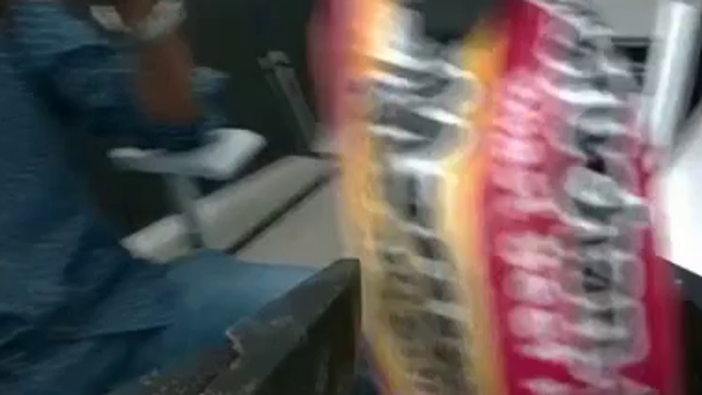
- What distance is the surface at (x=434, y=236) from the camera at?
- 8.5 cm
- How far does the surface at (x=402, y=36) lie from the point of view of this shot?
- 9.3 cm
- checking depth order, the surface at (x=471, y=130) or the surface at (x=238, y=221) nearer the camera?
- The surface at (x=471, y=130)
- Please tell me the depth of the surface at (x=434, y=279) as seen from the camera.
- 8.7 cm
- Which object, the surface at (x=199, y=12) or the surface at (x=508, y=86), has more distance to the camera?
- The surface at (x=199, y=12)
- Distance from the surface at (x=508, y=86) to the surface at (x=471, y=130)?
- 0.8 cm
